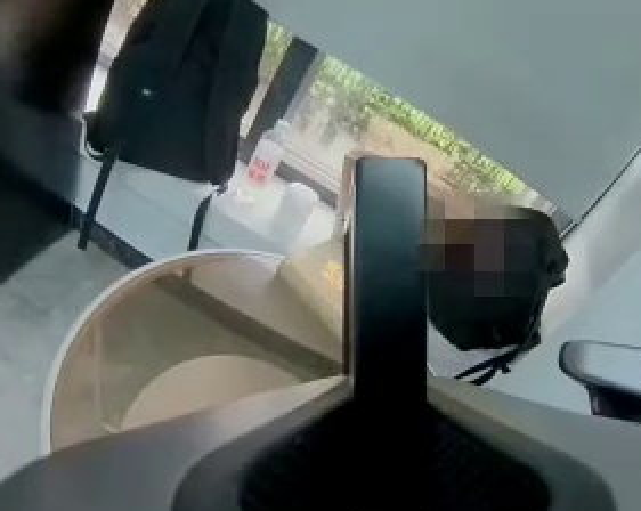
Prompt: Could you estimate how far point <589, 76> is from the camera?
a) 5.282 metres b) 1.317 metres c) 0.658 metres d) 2.637 metres
Response: c) 0.658 metres

Prompt: Let me know the depth of point <181, 334>.
a) 0.494 metres b) 0.349 metres c) 0.247 metres d) 0.699 metres
Response: d) 0.699 metres

Prompt: How distant is point <179, 306> from point <74, 179>?
a) 0.401 metres b) 0.238 metres c) 0.676 metres d) 1.138 metres
Response: c) 0.676 metres

Prompt: what's the real distance point <589, 76> to point <181, 334>
a) 0.626 metres b) 1.164 metres c) 0.337 metres d) 0.181 metres
Response: b) 1.164 metres

Prompt: If you stretched a string from point <204, 94> straight to point <509, 99>, how long would it be?
a) 2.343 metres b) 0.781 metres c) 4.057 metres d) 1.353 metres
Response: b) 0.781 metres

Prompt: Is point <74, 179> nearer to the camera than point <92, 33>, or the other way round?
a) point <74, 179> b) point <92, 33>
Response: b) point <92, 33>

Prompt: distance camera point <509, 99>
a) 4.702 metres b) 1.384 metres c) 0.751 metres d) 2.551 metres
Response: c) 0.751 metres

